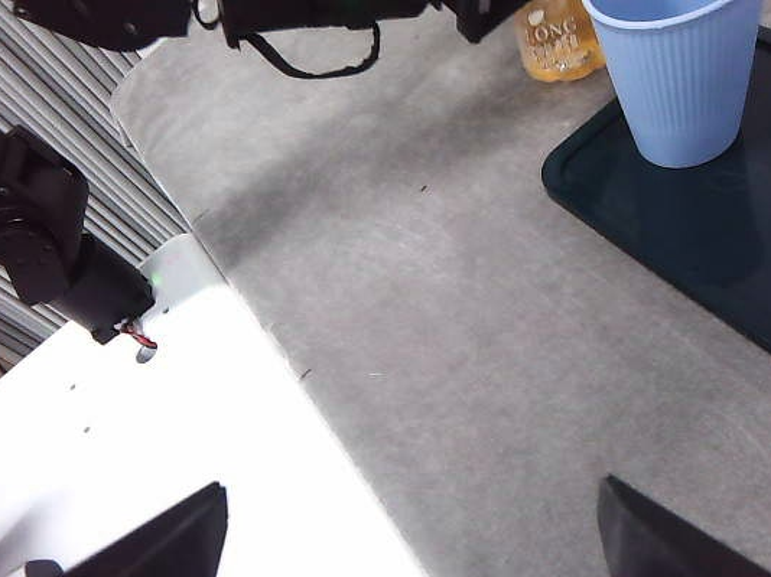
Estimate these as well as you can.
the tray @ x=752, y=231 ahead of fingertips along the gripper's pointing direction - 0.228 metres
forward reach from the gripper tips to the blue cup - 0.222 metres
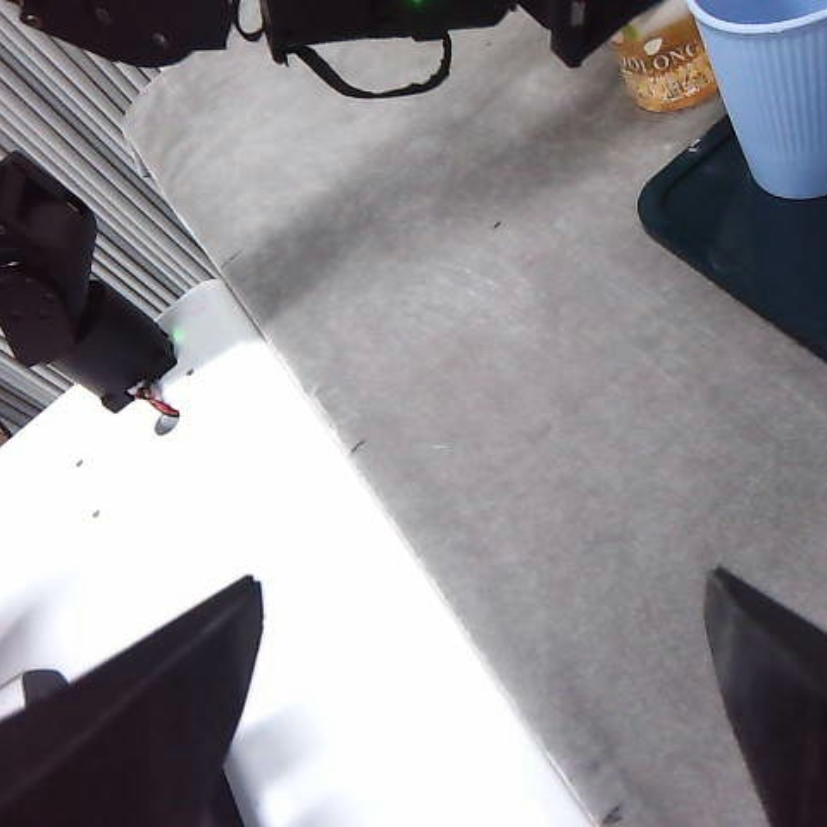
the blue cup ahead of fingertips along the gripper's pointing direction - 0.223 metres
